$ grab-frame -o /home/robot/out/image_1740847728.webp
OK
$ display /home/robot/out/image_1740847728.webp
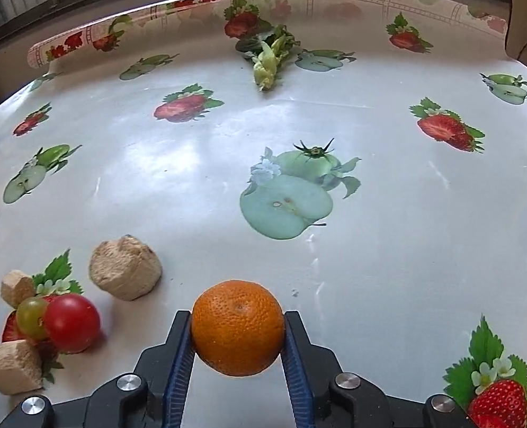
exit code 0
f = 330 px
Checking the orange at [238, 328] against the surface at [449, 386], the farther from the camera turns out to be the surface at [449, 386].
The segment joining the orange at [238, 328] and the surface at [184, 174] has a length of 16.9 centimeters.
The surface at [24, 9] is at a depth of 129.9 centimeters.
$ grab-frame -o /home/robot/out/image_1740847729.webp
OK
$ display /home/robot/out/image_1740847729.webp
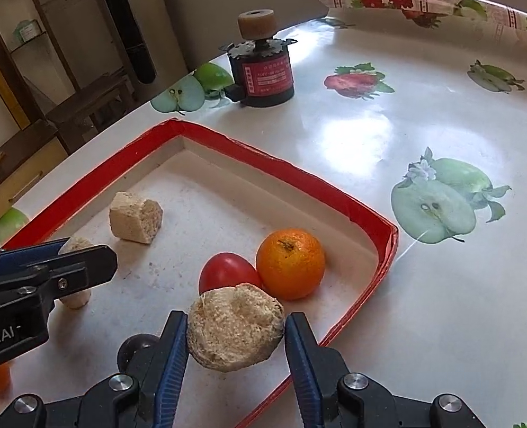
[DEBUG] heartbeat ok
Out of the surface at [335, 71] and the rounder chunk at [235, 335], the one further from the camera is the surface at [335, 71].
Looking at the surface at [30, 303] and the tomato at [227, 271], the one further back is the tomato at [227, 271].
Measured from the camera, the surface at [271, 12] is 24.8 centimeters away.
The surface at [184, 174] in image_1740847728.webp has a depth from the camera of 24.3 centimeters.
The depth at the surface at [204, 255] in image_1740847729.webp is 19.2 centimeters.
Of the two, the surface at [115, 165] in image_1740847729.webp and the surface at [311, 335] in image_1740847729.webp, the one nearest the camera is the surface at [311, 335] in image_1740847729.webp.
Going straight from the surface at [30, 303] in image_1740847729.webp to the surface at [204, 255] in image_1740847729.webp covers 11.9 centimeters.
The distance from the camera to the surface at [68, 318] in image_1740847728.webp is 13.7 centimeters.
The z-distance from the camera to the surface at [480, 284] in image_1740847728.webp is 15.8 centimeters.
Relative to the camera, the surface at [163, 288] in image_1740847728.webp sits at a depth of 17.5 centimeters.
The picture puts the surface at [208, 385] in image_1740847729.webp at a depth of 13.9 centimeters.
